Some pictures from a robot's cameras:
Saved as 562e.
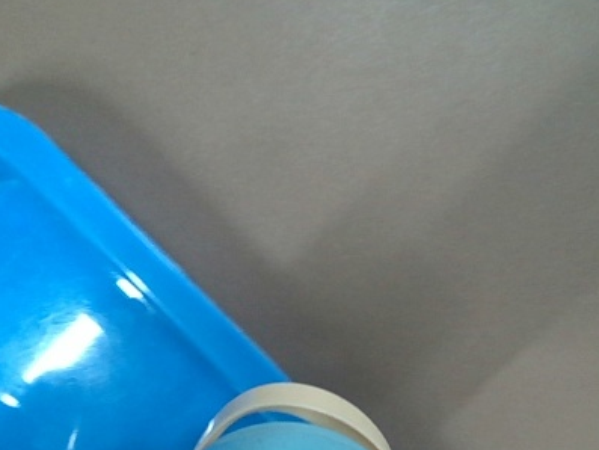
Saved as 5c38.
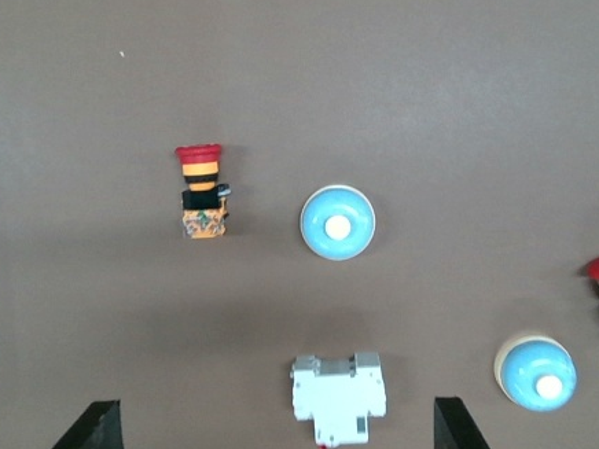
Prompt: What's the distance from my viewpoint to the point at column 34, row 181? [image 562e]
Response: ~18.8 centimeters

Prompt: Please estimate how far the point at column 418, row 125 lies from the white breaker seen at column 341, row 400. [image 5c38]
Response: ~24.0 centimeters

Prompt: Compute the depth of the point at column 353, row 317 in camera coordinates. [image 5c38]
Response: ~47.2 centimeters

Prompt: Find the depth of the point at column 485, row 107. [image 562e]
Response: ~21.1 centimeters

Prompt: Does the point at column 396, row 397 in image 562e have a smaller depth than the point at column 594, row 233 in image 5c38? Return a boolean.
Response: true

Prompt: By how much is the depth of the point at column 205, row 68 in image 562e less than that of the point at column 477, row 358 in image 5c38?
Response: 25.5 centimeters

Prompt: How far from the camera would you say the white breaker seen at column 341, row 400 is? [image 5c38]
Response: ~44.5 centimeters

